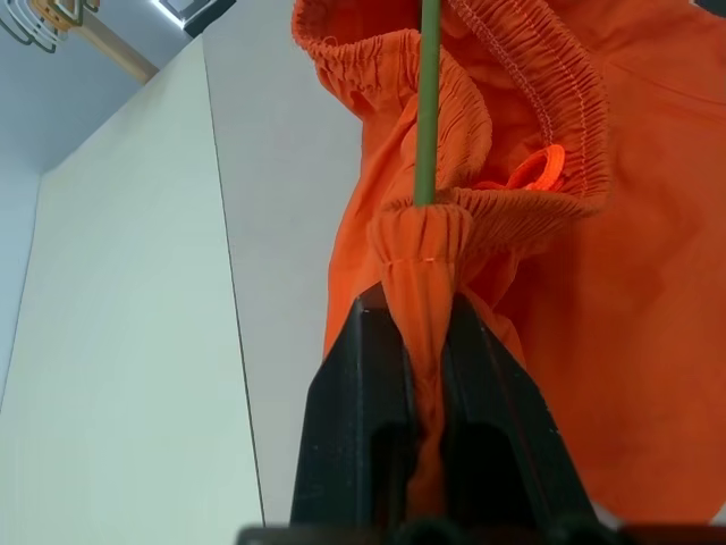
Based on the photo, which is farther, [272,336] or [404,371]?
[272,336]

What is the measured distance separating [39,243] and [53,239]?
0.04 meters

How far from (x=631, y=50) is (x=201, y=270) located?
0.36m

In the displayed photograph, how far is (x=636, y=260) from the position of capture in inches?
8.14

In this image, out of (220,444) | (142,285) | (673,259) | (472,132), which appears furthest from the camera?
(142,285)

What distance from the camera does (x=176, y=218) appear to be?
46.6cm

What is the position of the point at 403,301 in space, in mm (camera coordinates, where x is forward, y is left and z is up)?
(68, -6, -4)

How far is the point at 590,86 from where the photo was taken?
0.12 metres

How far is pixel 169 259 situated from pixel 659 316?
40.8cm

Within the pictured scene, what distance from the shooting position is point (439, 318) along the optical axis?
68 mm

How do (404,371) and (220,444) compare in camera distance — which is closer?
(404,371)

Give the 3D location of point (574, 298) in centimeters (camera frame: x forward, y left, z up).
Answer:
(21.8, -10.4, -1.2)

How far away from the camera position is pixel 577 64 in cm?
11.4

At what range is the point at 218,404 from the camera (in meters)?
0.33

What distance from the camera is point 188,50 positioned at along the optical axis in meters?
0.62

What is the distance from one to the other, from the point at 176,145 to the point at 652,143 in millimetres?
487

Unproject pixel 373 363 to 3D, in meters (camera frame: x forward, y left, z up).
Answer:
(0.062, -0.002, -0.013)

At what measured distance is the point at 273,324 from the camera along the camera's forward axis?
1.108 ft

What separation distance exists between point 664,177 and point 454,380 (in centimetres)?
21.7

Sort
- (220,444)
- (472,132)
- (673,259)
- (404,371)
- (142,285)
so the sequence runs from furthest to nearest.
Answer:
(142,285), (220,444), (673,259), (472,132), (404,371)

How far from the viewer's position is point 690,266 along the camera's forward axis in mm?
194

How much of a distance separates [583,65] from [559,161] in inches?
0.99

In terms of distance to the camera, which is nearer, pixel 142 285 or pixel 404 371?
pixel 404 371
